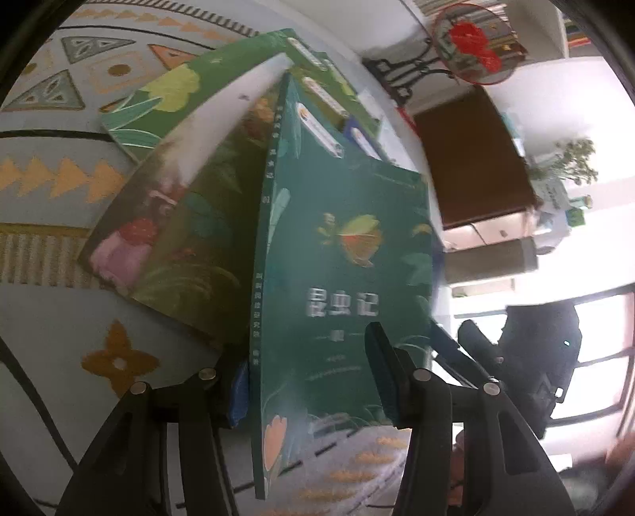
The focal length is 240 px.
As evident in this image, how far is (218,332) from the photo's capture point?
0.123m

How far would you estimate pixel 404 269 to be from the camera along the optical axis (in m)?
0.185

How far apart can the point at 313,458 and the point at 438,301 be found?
329 mm

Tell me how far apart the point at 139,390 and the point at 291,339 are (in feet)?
0.249

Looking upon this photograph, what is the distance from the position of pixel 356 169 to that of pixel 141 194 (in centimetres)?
13.9

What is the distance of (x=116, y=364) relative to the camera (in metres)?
0.084

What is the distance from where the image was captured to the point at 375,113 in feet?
0.969

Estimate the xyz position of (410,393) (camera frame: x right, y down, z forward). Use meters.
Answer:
(0.033, 0.044, 0.071)

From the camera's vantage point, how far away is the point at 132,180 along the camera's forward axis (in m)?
0.095

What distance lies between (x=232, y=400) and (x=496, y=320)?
1951 millimetres

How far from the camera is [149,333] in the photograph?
10.1 centimetres

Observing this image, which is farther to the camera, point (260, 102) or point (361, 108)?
point (361, 108)

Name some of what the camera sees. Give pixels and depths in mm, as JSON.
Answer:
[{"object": "green insect book", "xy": [341, 254], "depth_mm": 150}]

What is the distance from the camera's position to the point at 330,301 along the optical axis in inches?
5.57

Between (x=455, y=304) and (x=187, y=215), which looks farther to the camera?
(x=455, y=304)

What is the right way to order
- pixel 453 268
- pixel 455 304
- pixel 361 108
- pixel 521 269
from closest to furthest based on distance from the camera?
pixel 361 108
pixel 521 269
pixel 453 268
pixel 455 304

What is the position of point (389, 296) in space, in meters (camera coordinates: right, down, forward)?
(0.056, 0.024, 0.175)

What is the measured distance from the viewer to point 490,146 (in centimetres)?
42.2
